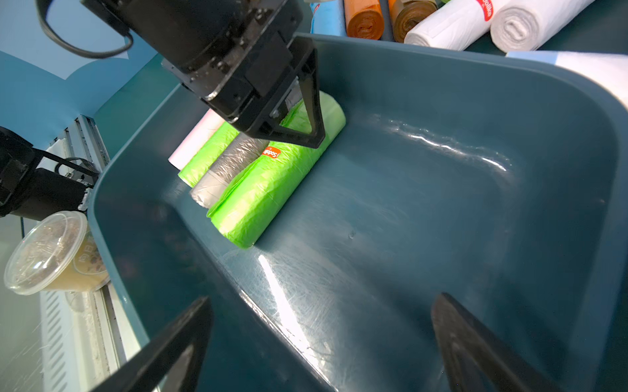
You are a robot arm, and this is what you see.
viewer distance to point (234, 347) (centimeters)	16.8
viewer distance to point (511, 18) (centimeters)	19.4
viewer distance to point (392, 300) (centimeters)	16.5
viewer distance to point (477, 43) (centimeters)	22.7
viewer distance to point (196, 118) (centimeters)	27.7
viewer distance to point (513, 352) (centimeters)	6.8
